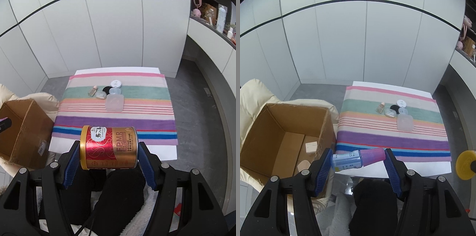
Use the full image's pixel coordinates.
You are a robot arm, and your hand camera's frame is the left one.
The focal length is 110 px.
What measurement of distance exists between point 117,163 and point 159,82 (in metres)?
0.569

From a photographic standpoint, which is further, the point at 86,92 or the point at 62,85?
the point at 62,85

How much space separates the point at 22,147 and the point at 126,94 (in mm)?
520

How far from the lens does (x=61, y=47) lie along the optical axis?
96.8 cm

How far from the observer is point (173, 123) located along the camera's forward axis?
446 millimetres

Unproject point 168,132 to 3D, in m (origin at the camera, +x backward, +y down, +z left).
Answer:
(-0.429, 0.061, -0.209)

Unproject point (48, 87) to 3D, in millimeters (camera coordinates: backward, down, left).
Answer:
(-1303, -423, 957)

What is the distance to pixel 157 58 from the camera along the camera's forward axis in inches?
40.02

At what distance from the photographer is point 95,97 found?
0.542 meters

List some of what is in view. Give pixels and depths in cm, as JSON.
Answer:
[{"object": "striped cloth", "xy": [115, 120], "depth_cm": 47.5}]

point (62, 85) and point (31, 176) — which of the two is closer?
point (31, 176)

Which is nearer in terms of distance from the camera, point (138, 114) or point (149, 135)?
point (149, 135)

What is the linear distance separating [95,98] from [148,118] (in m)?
0.267

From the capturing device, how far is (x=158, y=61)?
3.443ft

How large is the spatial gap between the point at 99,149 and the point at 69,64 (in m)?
1.409

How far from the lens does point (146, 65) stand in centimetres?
112.5

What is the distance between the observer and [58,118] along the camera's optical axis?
0.500 metres

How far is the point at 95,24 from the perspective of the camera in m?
0.746
